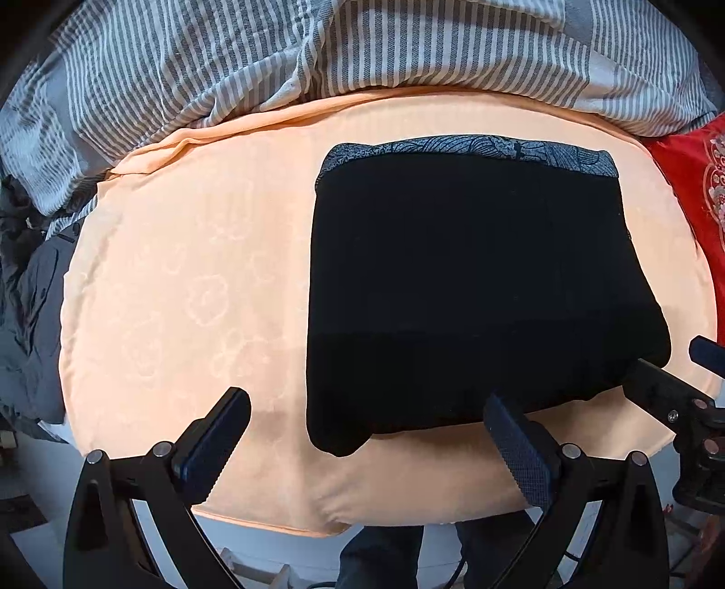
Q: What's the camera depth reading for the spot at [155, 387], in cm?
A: 23.2cm
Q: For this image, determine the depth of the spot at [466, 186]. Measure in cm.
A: 15.6cm
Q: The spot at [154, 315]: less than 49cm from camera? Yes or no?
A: Yes
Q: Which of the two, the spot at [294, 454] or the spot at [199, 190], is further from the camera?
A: The spot at [199, 190]
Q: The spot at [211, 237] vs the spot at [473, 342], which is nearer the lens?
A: The spot at [473, 342]
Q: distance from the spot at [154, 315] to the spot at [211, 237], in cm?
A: 11.2cm
